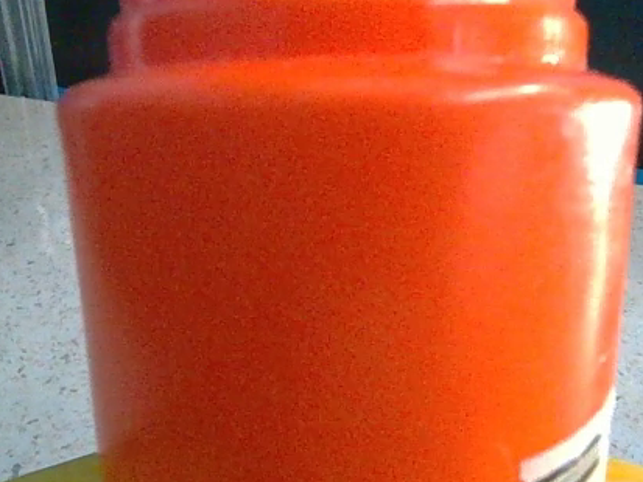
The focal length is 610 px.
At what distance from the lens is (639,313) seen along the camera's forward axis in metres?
0.371

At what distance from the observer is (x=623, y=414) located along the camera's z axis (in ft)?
0.977

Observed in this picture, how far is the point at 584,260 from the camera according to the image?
5.0 centimetres

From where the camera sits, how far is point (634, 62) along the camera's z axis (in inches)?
21.56

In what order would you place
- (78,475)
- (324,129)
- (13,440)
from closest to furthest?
(324,129) → (78,475) → (13,440)

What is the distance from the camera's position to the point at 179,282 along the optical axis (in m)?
0.049

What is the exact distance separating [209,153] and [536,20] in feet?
0.095

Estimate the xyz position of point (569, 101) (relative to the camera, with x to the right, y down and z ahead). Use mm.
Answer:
(19, -11, 46)

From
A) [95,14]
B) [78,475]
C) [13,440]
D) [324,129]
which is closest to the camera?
[324,129]

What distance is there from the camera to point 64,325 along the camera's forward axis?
32.8 cm

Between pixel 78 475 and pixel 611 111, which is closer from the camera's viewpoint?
pixel 611 111

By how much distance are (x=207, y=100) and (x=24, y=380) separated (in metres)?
0.292

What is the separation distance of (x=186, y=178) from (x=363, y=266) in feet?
0.049

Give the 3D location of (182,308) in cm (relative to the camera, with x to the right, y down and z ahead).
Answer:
(-1.1, 0.5, 4.9)

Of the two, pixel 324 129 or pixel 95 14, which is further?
pixel 95 14

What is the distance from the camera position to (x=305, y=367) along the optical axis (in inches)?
1.87

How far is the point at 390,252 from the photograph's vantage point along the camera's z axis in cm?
4.5

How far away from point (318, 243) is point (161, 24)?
2.3 cm

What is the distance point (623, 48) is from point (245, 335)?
0.599 meters

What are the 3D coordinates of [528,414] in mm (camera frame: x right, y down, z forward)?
(17, 15, 50)

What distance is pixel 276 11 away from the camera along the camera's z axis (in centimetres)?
4.7

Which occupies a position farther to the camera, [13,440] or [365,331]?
[13,440]
